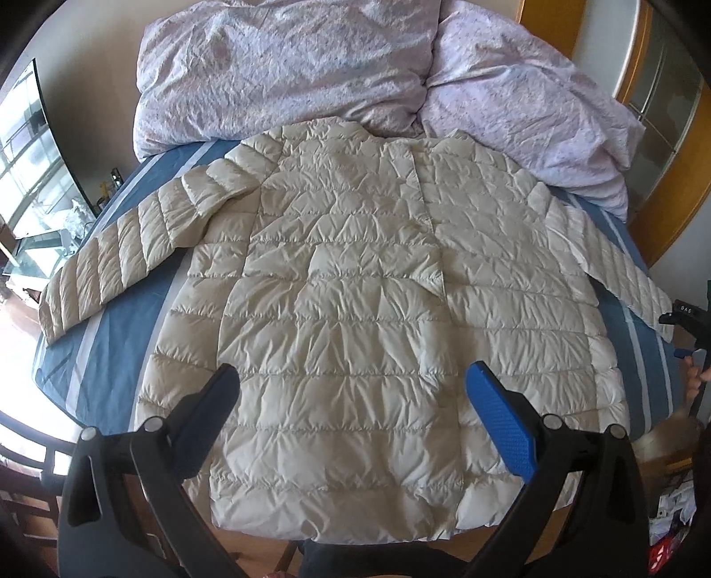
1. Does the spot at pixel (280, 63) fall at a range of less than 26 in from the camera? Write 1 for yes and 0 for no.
1
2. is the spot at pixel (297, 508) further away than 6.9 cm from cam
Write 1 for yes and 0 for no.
1
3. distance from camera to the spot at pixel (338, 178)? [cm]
roughly 33.6 cm
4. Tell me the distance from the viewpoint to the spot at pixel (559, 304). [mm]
roughly 250 mm
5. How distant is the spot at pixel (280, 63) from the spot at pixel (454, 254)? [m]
roughly 0.436 m
